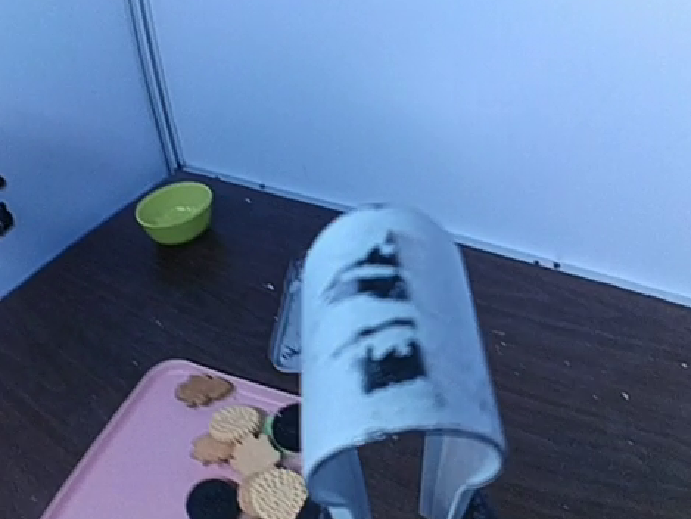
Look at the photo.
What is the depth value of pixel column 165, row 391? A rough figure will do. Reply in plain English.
About 0.47 metres from the camera.

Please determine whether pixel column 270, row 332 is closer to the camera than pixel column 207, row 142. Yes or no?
Yes

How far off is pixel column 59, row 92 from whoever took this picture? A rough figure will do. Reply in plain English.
Roughly 0.67 metres.

